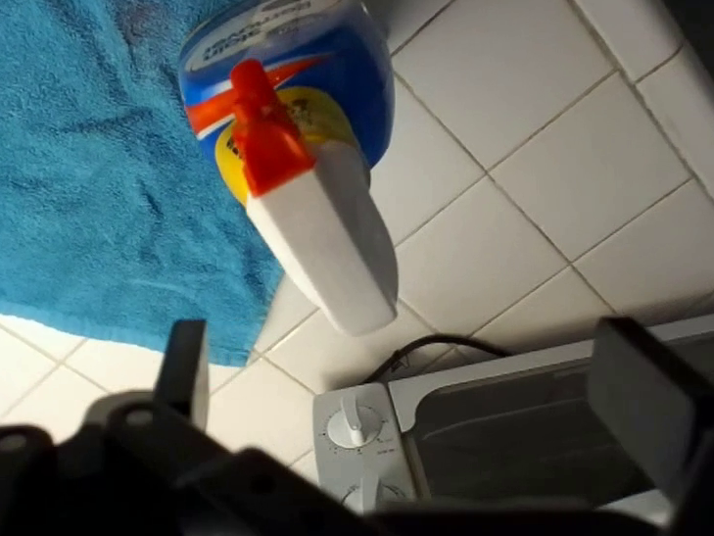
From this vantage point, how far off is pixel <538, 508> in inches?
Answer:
~4.0 inches
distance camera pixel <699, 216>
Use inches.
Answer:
~22.1 inches
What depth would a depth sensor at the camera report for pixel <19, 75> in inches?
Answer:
~16.2 inches
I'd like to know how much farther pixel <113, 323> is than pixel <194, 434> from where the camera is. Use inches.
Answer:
~16.2 inches
